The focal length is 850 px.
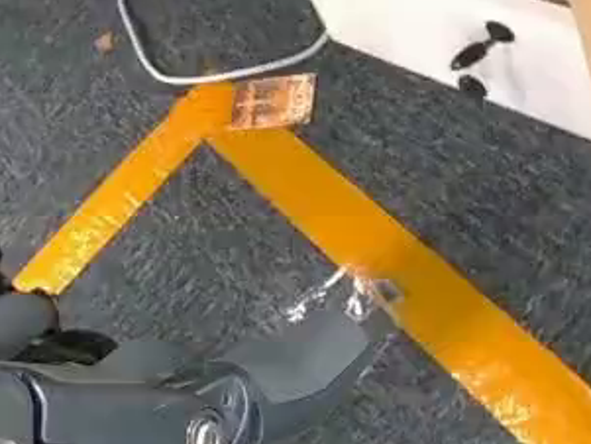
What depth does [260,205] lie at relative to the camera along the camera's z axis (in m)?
0.717

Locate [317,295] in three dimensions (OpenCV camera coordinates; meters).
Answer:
(0.013, 0.055, 0.668)

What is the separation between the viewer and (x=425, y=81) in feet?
2.287

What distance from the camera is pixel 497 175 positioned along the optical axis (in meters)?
0.651

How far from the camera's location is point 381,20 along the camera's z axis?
2.170ft

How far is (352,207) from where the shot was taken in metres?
0.685

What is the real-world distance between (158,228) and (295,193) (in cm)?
13.0

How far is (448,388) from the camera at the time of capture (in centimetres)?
61.1

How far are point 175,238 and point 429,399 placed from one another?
25.2 centimetres

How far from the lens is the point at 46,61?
88.3cm

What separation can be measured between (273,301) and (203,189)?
0.416ft

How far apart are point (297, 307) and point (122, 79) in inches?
12.17

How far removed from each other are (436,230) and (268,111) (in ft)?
0.610

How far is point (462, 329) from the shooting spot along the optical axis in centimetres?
62.2

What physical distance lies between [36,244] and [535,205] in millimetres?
446

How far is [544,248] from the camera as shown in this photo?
622 mm

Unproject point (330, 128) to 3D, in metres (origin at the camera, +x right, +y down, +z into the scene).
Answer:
(0.026, -0.078, 0.716)

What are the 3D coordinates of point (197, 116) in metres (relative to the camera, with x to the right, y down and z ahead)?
(-0.091, -0.096, 0.773)
